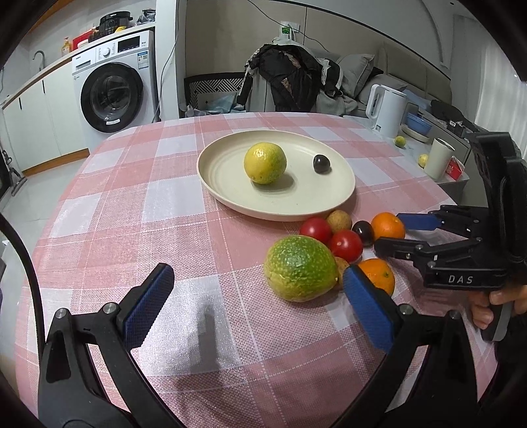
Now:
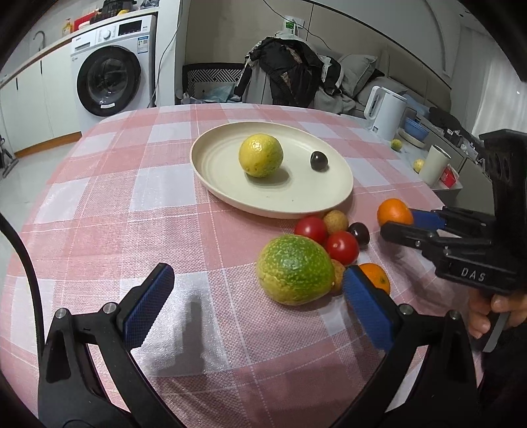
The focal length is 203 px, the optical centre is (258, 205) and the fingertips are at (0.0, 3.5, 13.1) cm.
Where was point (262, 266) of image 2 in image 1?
[268, 266]
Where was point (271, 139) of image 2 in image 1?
[274, 147]
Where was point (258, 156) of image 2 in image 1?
[262, 165]
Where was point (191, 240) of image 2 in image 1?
[202, 246]
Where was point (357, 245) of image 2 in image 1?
[360, 243]
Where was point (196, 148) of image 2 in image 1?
[202, 159]
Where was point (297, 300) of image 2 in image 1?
[303, 296]
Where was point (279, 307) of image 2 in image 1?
[287, 305]
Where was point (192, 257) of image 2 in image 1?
[203, 262]
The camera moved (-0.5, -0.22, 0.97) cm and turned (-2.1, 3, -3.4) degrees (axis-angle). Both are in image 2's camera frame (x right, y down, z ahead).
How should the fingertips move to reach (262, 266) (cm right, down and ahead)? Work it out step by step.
Same point in image 1: (268, 266)
Lens distortion: small
Without the rotation = (268, 266) rotated by (2.1, -3, 3.4) degrees = (254, 258)
Disparity in x = 254 - 262 = -8 px, too small to triangulate
Depth by eye ~ 12.1 cm
Right of the camera = (x - centre x) * depth / focal length = (262 - 258) * 12.1 / 203 = 0.2 cm
Down from the camera = (y - centre y) * depth / focal length = (266 - 205) * 12.1 / 203 = 3.6 cm
From the fingertips = (right, down, depth) - fingertips = (0.2, 3.6, 12.1) - (0.0, 3.5, 13.1) = (0.2, 0.1, -1.0) cm
Is that point where the fingertips would close? yes
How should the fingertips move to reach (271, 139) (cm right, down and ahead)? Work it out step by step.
Same point in image 1: (274, 147)
Lens distortion: small
Without the rotation = (274, 147) rotated by (2.1, -3, 3.4) degrees = (267, 140)
Disparity in x = 267 - 271 = -4 px, too small to triangulate
Depth by eye ~ 20.8 cm
Right of the camera ~ 1.4 cm
Down from the camera ~ -7.1 cm
From the fingertips = (right, down, depth) - fingertips = (1.4, -7.1, 20.8) - (0.0, 3.5, 13.1) = (1.4, -10.6, 7.7) cm
Is that point where the fingertips would close? no
